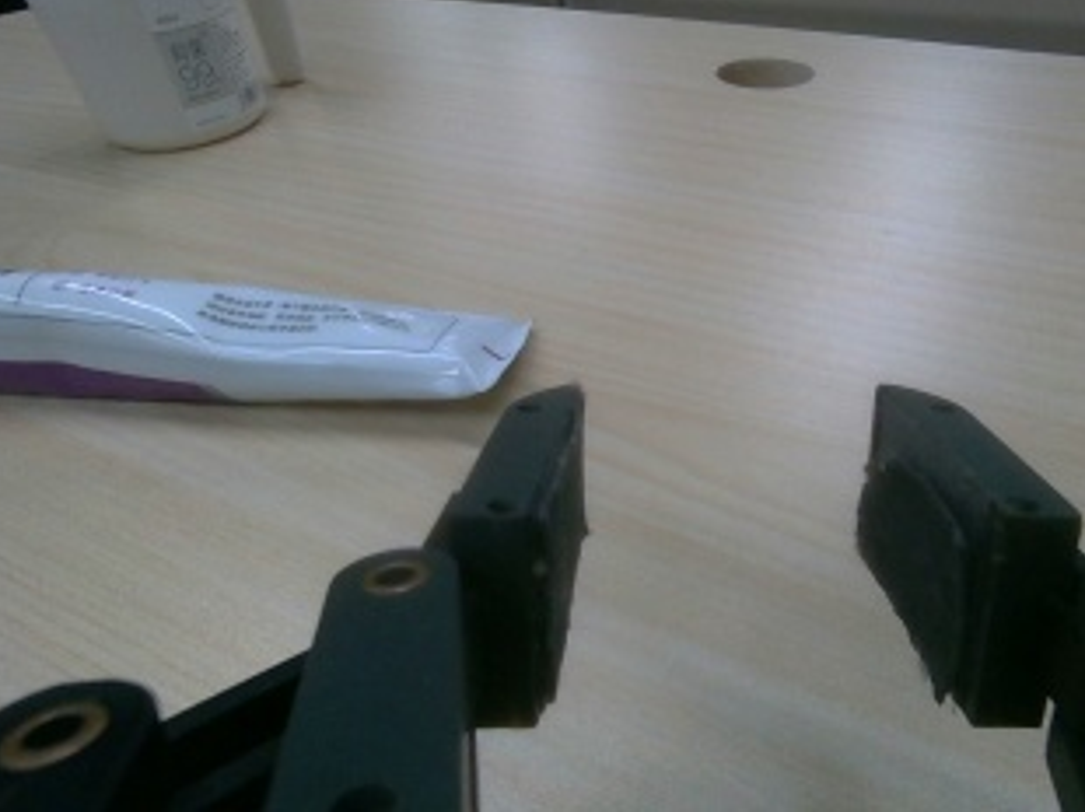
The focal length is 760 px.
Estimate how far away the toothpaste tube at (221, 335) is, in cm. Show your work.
Real size ~ 3.0 cm
Opposite edges: (219, 396), (224, 284)
Size in the image = sqrt((224 - 219)**2 + (396 - 284)**2) = 112 px
Distance = focal length * real size / size in the image = 760 * 3.0 / 112 = 20.4 cm
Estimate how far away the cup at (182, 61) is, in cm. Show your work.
Real size ~ 10.2 cm
Opposite edges: (64, 61), (299, 61)
Size in the image = 299 - 64 = 235 px
Distance = focal length * real size / size in the image = 760 * 10.2 / 235 = 33.0 cm
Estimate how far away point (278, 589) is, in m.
0.154
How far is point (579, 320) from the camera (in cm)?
22.3
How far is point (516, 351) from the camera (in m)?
0.195
